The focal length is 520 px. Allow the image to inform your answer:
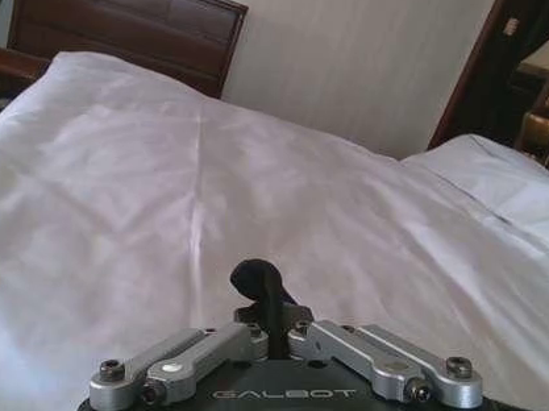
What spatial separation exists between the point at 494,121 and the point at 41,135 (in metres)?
3.281

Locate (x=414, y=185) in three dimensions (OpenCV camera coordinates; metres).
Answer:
(0.333, -0.050, 1.274)

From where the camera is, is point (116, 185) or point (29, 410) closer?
point (29, 410)

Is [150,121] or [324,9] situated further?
[324,9]

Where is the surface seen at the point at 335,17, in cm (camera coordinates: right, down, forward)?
(37.8, -118.4, 328.7)

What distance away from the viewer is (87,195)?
1.948 feet

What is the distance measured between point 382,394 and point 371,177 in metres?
1.053

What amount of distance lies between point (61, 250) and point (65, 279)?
5.0 centimetres

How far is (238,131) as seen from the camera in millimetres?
1117

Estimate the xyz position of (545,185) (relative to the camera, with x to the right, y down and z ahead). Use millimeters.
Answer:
(597, -46, 1186)

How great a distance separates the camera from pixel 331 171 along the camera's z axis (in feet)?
3.427

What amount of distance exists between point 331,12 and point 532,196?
94.64 inches

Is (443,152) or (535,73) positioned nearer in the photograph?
(443,152)

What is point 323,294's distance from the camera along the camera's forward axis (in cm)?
56.0

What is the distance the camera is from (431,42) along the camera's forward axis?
3.459 m

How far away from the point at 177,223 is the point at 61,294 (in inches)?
8.03

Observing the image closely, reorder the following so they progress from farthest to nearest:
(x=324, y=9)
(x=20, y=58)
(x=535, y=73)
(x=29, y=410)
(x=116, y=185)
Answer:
(x=324, y=9)
(x=535, y=73)
(x=20, y=58)
(x=116, y=185)
(x=29, y=410)

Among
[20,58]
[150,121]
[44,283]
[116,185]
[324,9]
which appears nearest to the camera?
[44,283]

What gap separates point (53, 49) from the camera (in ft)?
8.615

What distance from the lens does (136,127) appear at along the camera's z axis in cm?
86.7

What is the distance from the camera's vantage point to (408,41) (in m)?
3.428

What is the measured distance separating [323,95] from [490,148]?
82.62 inches

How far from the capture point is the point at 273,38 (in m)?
3.268
